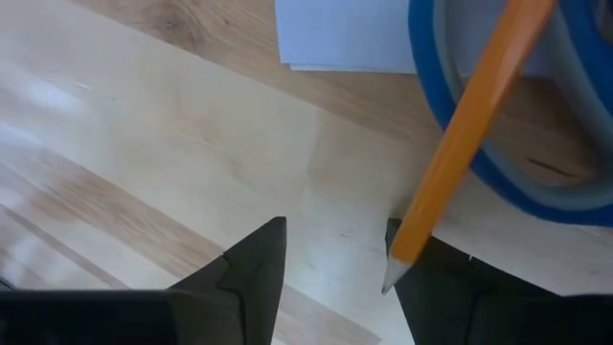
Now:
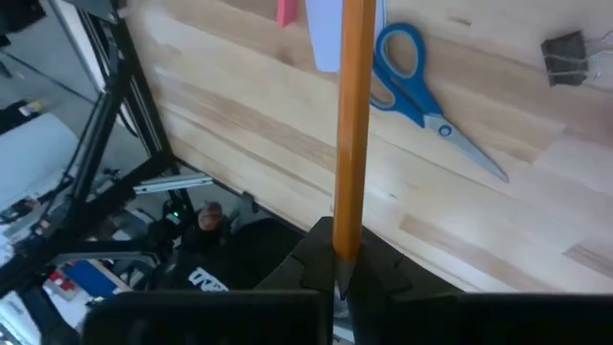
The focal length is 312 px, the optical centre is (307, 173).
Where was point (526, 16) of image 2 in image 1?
out of view
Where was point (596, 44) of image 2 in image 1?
out of view
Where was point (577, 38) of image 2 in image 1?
out of view
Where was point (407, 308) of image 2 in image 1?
on the gripper
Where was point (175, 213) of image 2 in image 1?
out of view
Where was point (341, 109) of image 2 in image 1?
moved
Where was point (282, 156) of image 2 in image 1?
hidden
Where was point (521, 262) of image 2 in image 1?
out of view
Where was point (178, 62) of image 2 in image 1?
out of view
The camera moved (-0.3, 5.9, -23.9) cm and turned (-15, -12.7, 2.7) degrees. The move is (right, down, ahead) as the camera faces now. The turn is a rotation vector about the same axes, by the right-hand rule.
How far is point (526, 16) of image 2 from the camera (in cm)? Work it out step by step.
Match in image 1: out of view, so can't triangulate
Depth by eye ~ 21.1 cm
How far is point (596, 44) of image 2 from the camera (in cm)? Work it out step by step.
Match in image 1: out of view, so can't triangulate
Depth by eye ~ 20.1 cm
